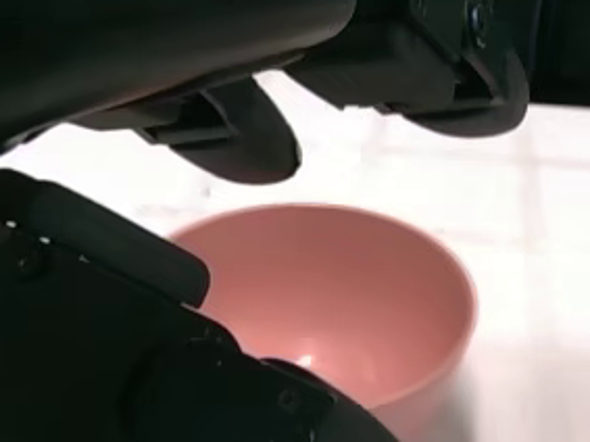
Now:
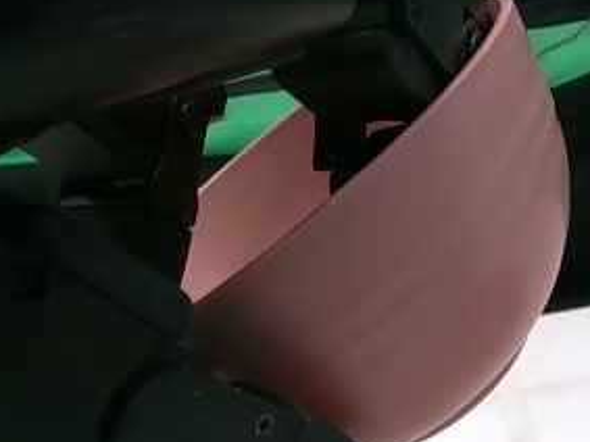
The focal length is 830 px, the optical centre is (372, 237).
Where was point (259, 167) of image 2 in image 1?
out of view
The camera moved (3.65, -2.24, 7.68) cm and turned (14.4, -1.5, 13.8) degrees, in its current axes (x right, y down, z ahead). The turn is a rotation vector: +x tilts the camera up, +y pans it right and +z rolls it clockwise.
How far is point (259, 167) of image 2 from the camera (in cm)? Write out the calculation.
Match in image 1: out of view, so can't triangulate
Estimated depth ≈ 21.5 cm
